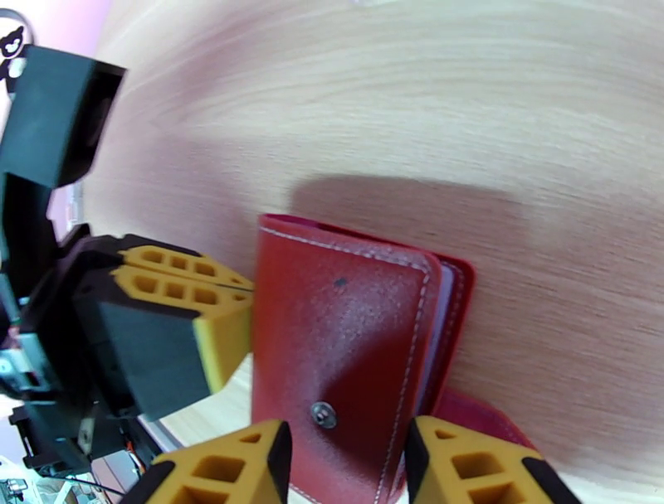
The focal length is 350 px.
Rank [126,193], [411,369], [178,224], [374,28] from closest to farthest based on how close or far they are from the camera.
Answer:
[411,369], [374,28], [178,224], [126,193]

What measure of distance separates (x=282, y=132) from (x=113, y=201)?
21.7 cm

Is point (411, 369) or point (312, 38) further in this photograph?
point (312, 38)

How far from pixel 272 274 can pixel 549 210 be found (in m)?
0.087

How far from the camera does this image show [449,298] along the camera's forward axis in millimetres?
92

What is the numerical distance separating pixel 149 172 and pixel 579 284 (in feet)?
0.800

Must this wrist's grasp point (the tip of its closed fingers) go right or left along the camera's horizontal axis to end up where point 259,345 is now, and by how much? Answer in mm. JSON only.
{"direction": "left", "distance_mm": 32}

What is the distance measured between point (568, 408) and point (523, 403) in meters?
0.016

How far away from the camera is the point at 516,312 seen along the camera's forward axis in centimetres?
9.1

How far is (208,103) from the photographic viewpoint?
6.38 inches

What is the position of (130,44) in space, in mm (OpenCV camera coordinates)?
(-214, -218, 243)

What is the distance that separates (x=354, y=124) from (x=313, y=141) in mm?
19

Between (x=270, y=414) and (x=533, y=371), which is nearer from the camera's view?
(x=533, y=371)

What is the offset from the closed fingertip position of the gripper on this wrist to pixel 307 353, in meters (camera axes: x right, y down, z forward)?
(-0.013, -0.020, 0.014)

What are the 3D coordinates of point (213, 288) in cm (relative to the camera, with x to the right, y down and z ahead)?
(-4.9, 1.0, 12.6)

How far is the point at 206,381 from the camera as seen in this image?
11.6 centimetres

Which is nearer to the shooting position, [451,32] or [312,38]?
[451,32]

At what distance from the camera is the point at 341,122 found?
118mm

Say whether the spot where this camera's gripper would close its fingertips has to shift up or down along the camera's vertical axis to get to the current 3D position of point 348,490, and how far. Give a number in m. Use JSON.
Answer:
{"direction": "down", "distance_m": 0.027}

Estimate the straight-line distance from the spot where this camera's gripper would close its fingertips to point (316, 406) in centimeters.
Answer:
1.7

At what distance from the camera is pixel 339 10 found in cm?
11.2

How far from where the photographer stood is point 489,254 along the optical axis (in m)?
0.095

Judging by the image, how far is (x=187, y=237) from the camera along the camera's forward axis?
0.180 metres

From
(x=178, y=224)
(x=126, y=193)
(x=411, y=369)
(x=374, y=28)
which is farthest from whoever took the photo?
(x=126, y=193)

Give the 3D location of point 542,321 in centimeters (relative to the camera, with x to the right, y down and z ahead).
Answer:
(5.7, 1.7, 8.7)

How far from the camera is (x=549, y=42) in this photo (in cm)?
7.3

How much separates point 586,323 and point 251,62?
0.561 ft
